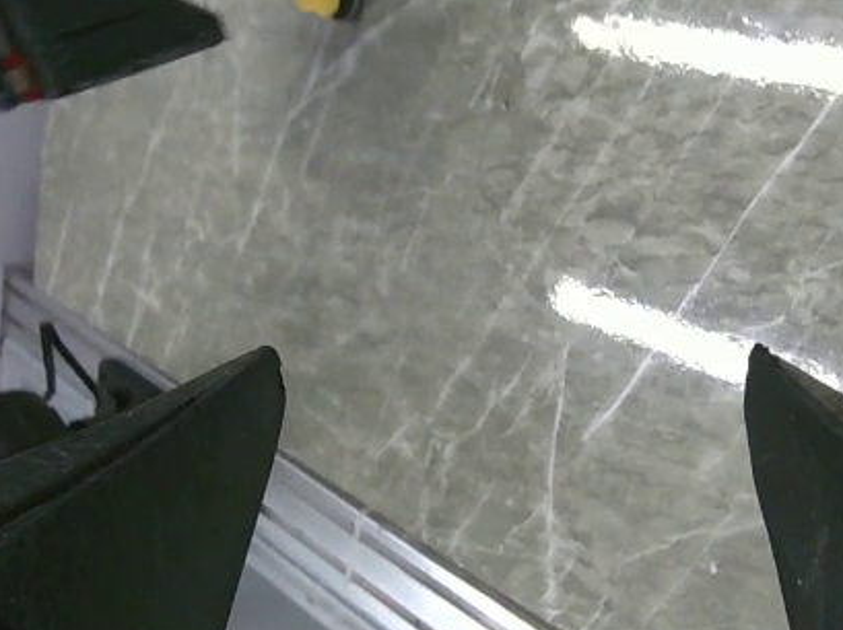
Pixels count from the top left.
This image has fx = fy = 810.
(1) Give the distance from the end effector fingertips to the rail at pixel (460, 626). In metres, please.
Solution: 0.359 m
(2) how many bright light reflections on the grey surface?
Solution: Two
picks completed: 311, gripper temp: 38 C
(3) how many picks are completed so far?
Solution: 311 picks
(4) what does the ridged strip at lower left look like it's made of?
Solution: Metal, by the look of it
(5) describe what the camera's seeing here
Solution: A glossy grey marble-look surface with white veins and bright light reflections, dark gripper fingers at the lower edges, a silver ridged strip at lower left, and a bit of something yellow and black at the top.
